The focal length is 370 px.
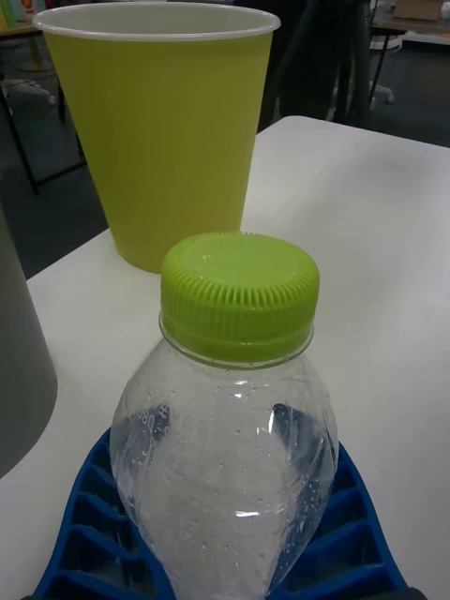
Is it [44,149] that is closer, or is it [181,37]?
[181,37]

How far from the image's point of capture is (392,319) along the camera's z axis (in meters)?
0.378

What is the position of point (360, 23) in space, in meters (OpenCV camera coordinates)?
(0.410, -0.833, 1.092)

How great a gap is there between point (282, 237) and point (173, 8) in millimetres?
278

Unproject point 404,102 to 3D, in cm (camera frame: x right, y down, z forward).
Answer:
(167.7, -185.0, 338.3)

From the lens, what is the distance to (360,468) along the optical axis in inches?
10.55

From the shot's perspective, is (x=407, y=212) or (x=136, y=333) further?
(x=407, y=212)

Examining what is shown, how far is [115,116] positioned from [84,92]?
0.094 ft

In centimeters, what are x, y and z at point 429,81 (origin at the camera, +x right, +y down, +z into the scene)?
(219.8, -235.7, 388.8)

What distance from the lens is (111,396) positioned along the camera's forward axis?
307 millimetres

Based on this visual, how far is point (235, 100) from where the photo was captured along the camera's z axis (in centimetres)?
30.4

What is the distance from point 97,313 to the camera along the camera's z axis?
375mm

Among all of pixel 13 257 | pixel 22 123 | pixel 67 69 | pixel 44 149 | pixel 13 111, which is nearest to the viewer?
pixel 13 257

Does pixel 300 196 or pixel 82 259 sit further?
pixel 300 196

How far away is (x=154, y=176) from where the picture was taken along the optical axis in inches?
12.94

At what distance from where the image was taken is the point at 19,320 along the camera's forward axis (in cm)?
22.8

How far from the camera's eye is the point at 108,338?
0.351 m

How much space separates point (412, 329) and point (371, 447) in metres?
0.143

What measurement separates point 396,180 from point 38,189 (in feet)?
6.595

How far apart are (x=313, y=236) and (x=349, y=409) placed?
0.826ft

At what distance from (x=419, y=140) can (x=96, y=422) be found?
3203mm

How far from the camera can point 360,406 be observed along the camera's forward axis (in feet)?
0.998

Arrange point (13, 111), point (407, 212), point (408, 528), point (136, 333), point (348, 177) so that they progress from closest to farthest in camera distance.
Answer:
point (408, 528)
point (136, 333)
point (407, 212)
point (348, 177)
point (13, 111)
